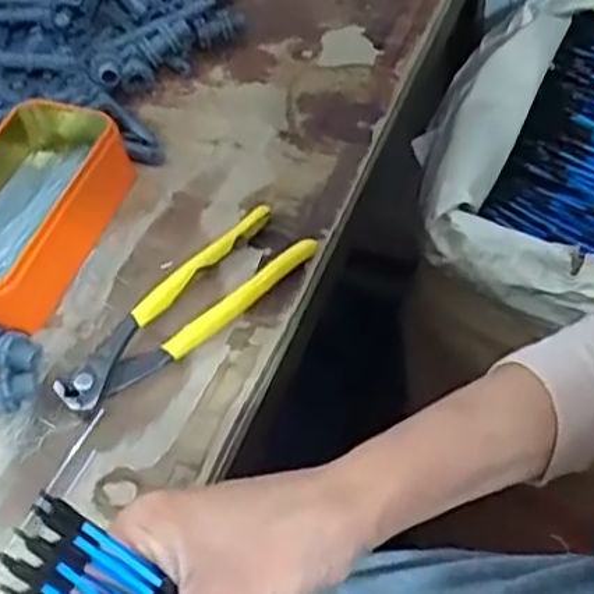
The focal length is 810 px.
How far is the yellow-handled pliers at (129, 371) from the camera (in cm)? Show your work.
Opposite edges: (86, 414), (307, 238)
Physical span parallel to the image plane ≈ 16.2 cm
Span in the image = √((307 − 86)² + (414 − 238)²) = 283 px
Distance = focal length × physical span / span in the image = 810 × 16.2 / 283 = 46.4 cm
